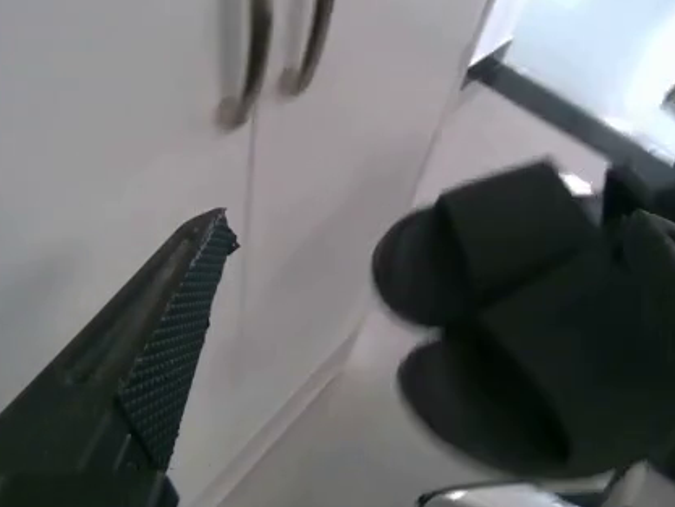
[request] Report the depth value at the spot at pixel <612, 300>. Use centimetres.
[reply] About 27.2 centimetres
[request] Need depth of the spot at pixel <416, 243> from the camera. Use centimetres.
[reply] About 33.3 centimetres
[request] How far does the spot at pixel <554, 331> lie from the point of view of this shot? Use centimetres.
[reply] About 27.3 centimetres
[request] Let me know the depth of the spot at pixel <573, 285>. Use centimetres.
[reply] About 27.9 centimetres
